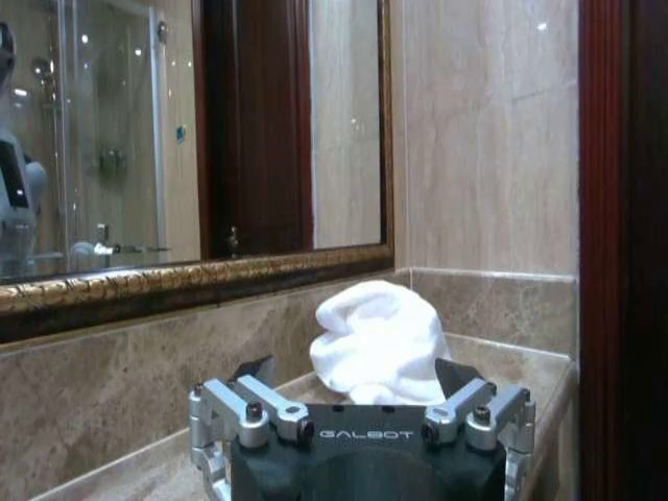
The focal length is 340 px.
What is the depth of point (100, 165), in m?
2.07
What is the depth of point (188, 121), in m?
1.61
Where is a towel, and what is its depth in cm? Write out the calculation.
Pixel: (381, 344)
Edges: (313, 342), (445, 342)
Span in the image = 445 - 313 = 132 px
Actual span ≈ 21.3 cm
Distance = focal length × actual span / span in the image = 340 × 21.3 / 132 = 54.9 cm
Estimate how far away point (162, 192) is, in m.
1.76
